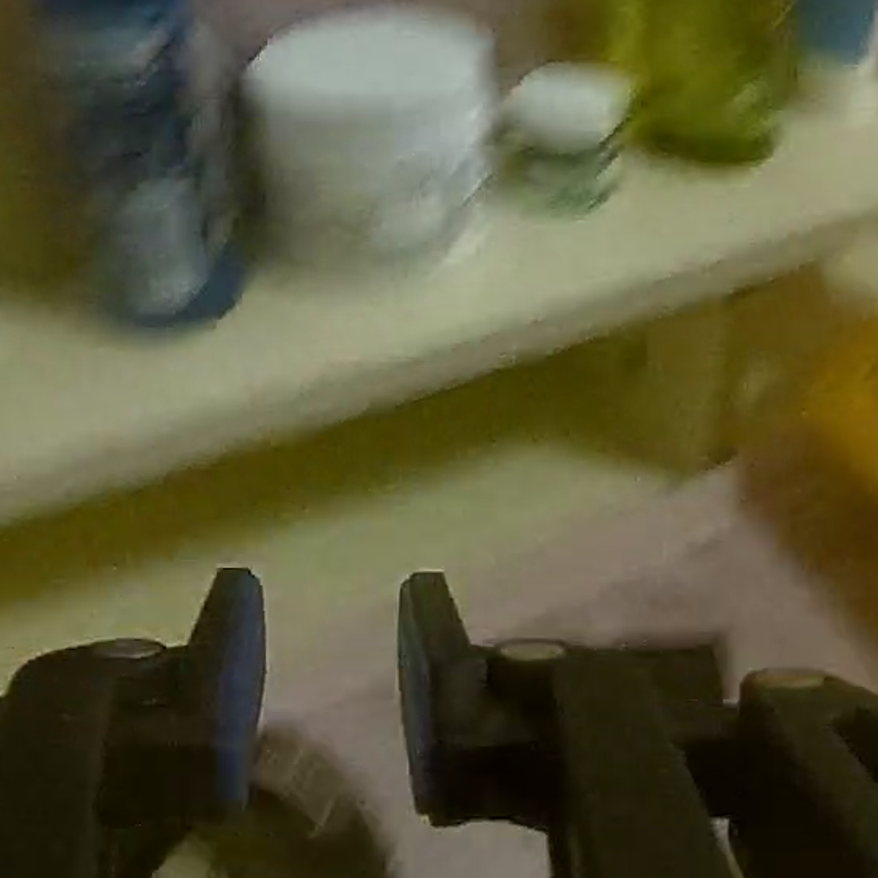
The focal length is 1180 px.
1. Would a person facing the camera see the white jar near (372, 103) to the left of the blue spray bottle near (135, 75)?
Yes.
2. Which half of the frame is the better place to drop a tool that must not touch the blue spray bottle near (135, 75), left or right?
Right.
